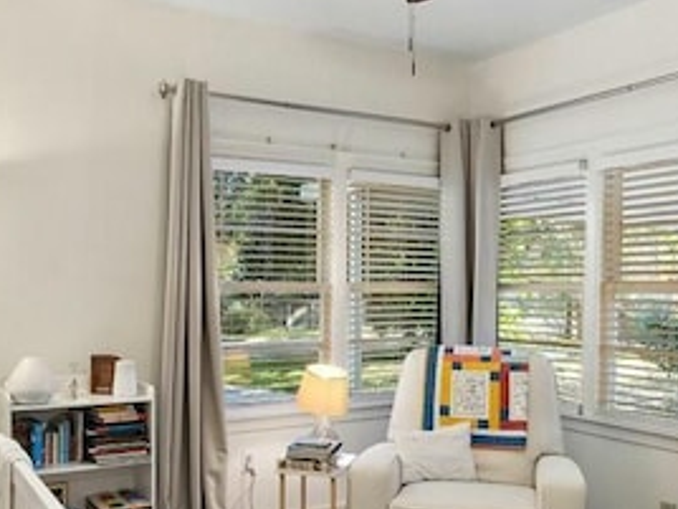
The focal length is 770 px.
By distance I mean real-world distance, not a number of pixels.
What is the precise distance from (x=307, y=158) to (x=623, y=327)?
1776 mm

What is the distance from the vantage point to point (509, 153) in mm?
4297

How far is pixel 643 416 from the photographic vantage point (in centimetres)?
351

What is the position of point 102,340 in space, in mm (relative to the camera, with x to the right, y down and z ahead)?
(-1068, 394, 3418)

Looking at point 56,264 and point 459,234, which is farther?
point 459,234

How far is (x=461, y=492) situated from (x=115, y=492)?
1.46 m

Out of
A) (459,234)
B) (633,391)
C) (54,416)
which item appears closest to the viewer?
(54,416)

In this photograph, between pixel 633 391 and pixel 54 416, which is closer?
pixel 54 416

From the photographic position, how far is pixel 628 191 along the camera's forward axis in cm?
365

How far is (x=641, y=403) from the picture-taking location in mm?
3529

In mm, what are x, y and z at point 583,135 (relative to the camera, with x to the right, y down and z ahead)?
(1213, -583, 3866)

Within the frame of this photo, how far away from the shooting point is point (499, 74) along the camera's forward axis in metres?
4.38

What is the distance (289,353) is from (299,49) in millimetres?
1568

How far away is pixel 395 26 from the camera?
154 inches

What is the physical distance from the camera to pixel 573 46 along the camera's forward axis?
3.93m

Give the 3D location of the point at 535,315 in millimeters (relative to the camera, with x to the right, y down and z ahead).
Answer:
(1052, 335, 4120)

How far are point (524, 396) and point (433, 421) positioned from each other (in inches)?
16.5

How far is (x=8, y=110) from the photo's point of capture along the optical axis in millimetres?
3259

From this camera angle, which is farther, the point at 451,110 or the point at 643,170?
the point at 451,110

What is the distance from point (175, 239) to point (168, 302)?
0.95 feet

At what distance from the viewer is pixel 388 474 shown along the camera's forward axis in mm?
2959

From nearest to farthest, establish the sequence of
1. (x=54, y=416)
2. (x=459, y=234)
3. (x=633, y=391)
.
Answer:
1. (x=54, y=416)
2. (x=633, y=391)
3. (x=459, y=234)

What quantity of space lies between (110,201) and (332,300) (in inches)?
49.9
